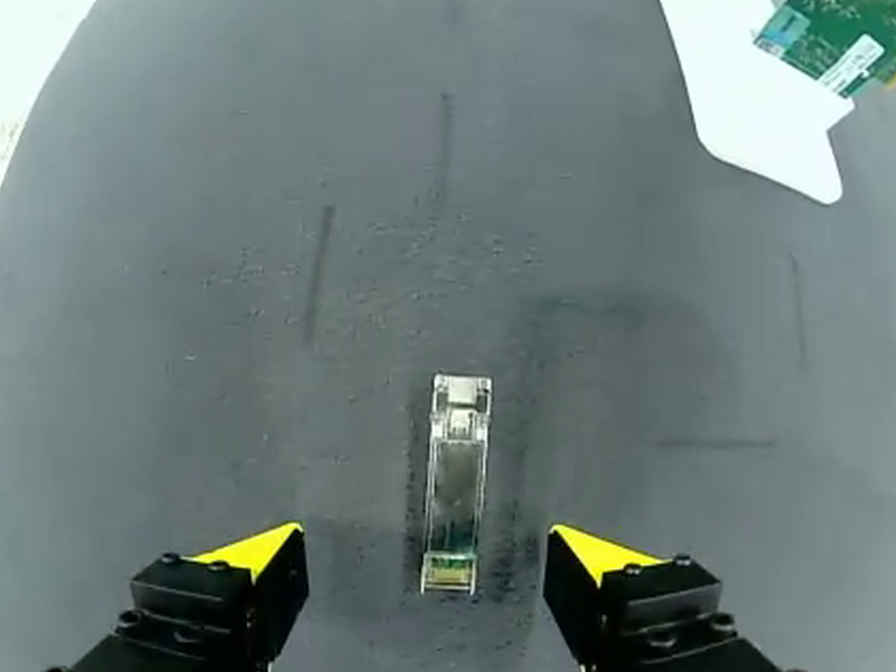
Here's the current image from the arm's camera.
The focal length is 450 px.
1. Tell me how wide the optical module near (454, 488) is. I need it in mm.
15 mm.
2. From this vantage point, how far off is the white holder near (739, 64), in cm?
13 cm.
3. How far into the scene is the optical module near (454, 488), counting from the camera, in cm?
11 cm.
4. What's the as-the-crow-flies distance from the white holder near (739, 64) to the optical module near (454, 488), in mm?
215 mm.
